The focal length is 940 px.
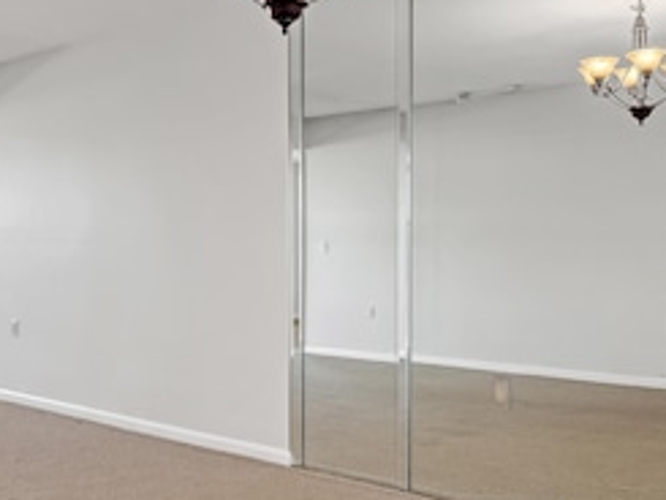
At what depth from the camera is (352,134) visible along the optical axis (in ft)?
16.5

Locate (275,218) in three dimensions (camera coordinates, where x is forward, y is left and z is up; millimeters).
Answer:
(5351, 339, 178)

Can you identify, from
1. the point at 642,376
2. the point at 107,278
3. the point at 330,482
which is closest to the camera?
the point at 642,376

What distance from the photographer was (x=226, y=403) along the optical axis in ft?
18.2

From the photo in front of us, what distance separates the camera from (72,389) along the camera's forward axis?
6467mm

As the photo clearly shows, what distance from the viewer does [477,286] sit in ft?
15.1

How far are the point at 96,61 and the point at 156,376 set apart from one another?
222 cm

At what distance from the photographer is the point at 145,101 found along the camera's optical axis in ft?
19.7

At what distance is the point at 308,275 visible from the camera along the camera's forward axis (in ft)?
17.1

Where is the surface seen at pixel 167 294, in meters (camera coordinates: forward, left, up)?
(5.88, 1.06, -0.29)

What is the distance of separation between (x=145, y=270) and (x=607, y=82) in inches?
122

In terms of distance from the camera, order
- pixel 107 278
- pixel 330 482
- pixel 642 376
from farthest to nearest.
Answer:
pixel 107 278 → pixel 330 482 → pixel 642 376

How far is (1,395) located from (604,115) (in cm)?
498

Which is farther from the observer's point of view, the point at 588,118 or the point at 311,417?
the point at 311,417

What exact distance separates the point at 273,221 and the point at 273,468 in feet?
4.53

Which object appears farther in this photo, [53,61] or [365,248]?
[53,61]

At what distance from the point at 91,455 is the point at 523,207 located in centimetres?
279

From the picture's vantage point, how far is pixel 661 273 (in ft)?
13.4

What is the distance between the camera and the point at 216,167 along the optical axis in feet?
18.5

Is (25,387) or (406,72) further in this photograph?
(25,387)

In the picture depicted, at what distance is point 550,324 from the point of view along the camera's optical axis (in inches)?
173

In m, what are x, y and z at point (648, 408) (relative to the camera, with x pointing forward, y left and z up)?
(4.19, -1.31, -0.67)

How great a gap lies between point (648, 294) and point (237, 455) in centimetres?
249
